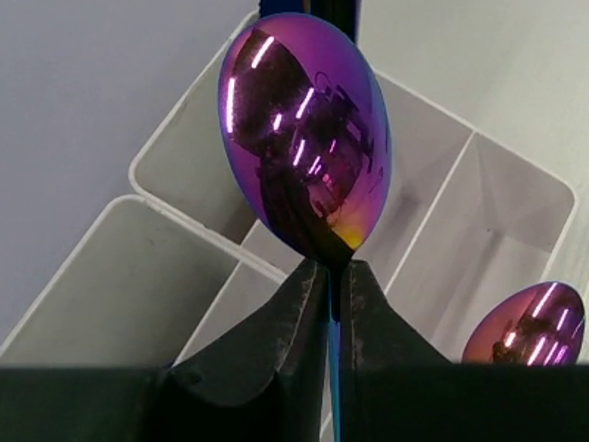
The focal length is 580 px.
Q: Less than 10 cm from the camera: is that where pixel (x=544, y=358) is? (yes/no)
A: no
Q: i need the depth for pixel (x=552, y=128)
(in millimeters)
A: 318 mm
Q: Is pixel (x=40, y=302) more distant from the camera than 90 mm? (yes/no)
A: yes
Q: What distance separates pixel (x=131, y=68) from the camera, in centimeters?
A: 35.4 cm
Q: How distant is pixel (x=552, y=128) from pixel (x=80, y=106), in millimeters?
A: 268 mm
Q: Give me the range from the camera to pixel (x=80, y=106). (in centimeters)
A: 33.2 cm
